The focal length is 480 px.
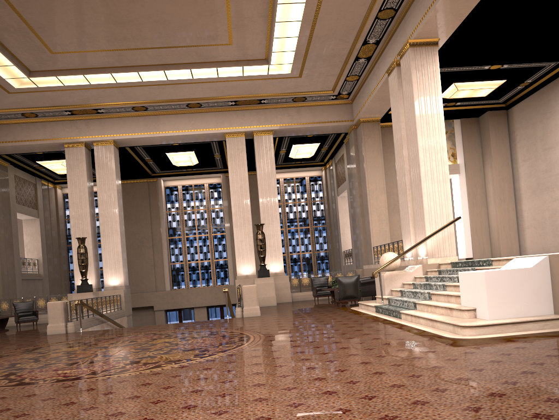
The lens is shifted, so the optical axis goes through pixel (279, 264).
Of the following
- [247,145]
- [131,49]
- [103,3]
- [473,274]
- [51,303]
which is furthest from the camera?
[247,145]

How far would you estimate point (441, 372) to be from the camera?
4347 millimetres

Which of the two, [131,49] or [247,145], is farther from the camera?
[247,145]

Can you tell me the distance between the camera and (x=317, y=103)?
1776 cm

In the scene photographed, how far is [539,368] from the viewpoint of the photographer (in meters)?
4.18

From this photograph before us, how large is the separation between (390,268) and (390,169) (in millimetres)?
7566

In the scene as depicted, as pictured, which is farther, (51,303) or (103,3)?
(51,303)

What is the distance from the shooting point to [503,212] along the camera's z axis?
17.6 m

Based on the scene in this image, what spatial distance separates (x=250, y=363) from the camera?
5.60 metres

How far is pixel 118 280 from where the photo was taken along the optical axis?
17.3m

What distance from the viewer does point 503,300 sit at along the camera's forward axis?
6.55 metres

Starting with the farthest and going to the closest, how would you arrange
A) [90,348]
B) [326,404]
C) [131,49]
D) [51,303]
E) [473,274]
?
[131,49] > [51,303] > [90,348] > [473,274] > [326,404]

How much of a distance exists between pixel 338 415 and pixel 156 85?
47.2ft

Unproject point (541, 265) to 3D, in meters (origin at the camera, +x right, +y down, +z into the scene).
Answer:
(3.60, 0.00, 6.60)

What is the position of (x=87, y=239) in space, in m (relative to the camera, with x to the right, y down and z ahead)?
(-6.90, -0.91, 17.26)

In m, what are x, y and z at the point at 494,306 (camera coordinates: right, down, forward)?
(2.92, 0.56, 6.54)

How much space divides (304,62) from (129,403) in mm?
12835

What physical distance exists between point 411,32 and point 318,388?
408 inches

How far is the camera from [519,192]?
57.1 feet

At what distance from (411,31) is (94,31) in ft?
25.7

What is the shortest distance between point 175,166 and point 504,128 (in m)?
14.1

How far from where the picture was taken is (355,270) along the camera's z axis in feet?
59.0

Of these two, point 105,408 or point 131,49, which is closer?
point 105,408
